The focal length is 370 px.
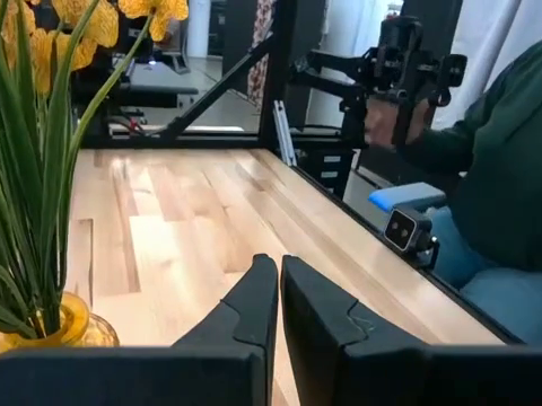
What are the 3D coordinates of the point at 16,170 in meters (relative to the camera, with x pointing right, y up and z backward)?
(-0.090, 0.011, -0.122)

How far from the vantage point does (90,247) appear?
1.293 feet

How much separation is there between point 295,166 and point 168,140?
0.262 m

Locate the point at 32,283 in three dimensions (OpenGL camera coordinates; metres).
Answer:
(-0.093, -0.031, -0.135)

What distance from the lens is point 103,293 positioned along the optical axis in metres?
0.333

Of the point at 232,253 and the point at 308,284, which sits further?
the point at 232,253

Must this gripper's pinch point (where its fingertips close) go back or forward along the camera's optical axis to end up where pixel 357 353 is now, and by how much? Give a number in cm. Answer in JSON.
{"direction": "back", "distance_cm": 5.4}

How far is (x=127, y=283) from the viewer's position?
13.86 inches

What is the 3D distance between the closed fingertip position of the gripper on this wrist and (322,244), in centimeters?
37.8

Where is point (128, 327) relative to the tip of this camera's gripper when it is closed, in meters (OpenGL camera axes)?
(-0.124, -0.086, -0.192)

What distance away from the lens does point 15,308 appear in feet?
0.447

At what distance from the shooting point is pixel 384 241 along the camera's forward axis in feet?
1.639

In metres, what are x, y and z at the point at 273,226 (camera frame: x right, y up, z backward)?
(0.003, -0.032, -0.507)

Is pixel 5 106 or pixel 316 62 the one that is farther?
pixel 316 62

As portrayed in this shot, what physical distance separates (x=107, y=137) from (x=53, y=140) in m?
0.613

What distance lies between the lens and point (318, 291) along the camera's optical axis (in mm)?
80

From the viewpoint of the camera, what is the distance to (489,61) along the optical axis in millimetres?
2249

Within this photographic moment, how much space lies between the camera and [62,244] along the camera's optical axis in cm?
14.2

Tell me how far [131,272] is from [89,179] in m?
0.252

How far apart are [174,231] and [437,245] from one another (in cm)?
32.2

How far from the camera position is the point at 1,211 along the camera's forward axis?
11.9 centimetres

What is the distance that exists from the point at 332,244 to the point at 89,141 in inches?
19.39

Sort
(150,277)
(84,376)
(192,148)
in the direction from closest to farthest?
(84,376) < (150,277) < (192,148)

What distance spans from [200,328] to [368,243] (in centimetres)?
46.4

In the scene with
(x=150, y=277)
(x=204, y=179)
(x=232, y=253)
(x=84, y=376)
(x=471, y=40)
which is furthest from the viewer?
(x=471, y=40)

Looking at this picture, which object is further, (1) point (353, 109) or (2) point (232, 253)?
(1) point (353, 109)

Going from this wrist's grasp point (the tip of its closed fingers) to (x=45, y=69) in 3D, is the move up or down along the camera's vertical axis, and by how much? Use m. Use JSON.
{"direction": "up", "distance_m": 0.070}
